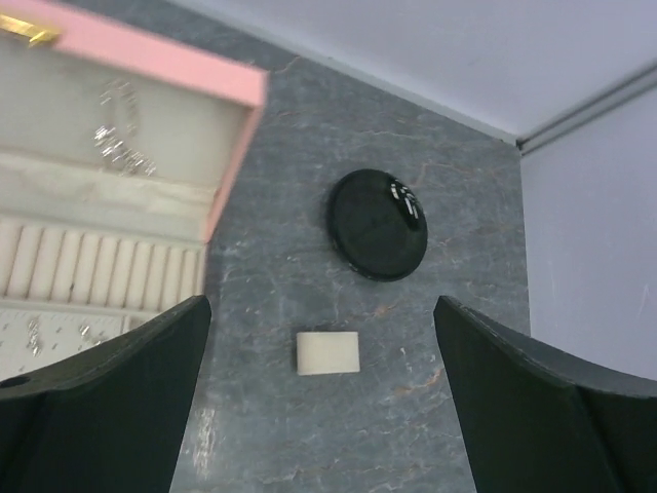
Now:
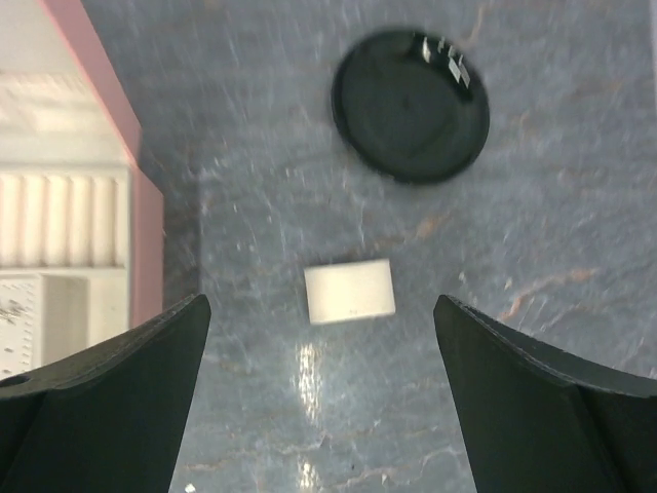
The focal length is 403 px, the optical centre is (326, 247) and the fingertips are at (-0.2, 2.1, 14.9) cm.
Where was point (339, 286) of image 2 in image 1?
[321, 346]
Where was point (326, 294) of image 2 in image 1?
[312, 352]
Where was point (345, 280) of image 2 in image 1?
[326, 342]
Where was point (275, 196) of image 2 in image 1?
[278, 275]
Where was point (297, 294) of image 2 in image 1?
[287, 351]
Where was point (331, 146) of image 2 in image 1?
[320, 243]
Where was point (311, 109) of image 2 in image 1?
[309, 215]
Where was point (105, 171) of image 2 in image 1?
[183, 244]
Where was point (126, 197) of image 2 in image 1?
[196, 265]
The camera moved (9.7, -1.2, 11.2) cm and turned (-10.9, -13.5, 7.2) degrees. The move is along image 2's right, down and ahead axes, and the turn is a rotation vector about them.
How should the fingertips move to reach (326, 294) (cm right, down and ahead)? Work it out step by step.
Same point in image 1: (312, 352)
Lens distortion: small
Without the rotation = (312, 352) rotated by (10.9, 13.5, -7.2) degrees = (416, 269)
Shift in x = 416 - 326 = 90 px
Pixels from centre = 416 - 326 = 90 px
Depth = (focal length · move right - pixels from centre · move ahead) / shift = (403 · 9.7 - 90 · 11.2) / 90 = (3909.1 - 1008) / 90 = 2901.1 / 90 = 32.2 cm
Right of the camera = (x - centre x) · depth / focal length = (326 - 326) · 32.2 / 403 = 0.0 cm
Down from the camera = (y - centre y) · depth / focal length = (294 - 247) · 32.2 / 403 = 3.8 cm
From the fingertips = (right, down, depth) - fingertips = (0.0, 3.8, 32.2) - (-0.2, 2.1, 14.9) = (0.2, 1.7, 17.3) cm
Would closing now pinch that exact spot? no
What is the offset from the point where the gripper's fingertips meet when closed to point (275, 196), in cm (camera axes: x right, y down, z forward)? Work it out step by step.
Same point in image 1: (278, 275)
Lens distortion: small
Without the rotation = (278, 275) rotated by (10.9, 13.5, -7.2) degrees = (372, 198)
Shift in x = 372 - 275 = 97 px
Pixels from centre = 372 - 326 = 46 px
Depth = (focal length · move right - pixels from centre · move ahead) / shift = (403 · 9.7 - 46 · 11.2) / 97 = (3909.1 - 515.2) / 97 = 3393.9 / 97 = 35.0 cm
Right of the camera = (x - centre x) · depth / focal length = (275 - 326) · 35.0 / 403 = -4.4 cm
Down from the camera = (y - centre y) · depth / focal length = (196 - 247) · 35.0 / 403 = -4.4 cm
From the fingertips = (right, down, depth) - fingertips = (-4.4, -4.4, 35.0) - (-0.2, 2.1, 14.9) = (-4.2, -6.5, 20.1) cm
Would closing now pinch that exact spot? no
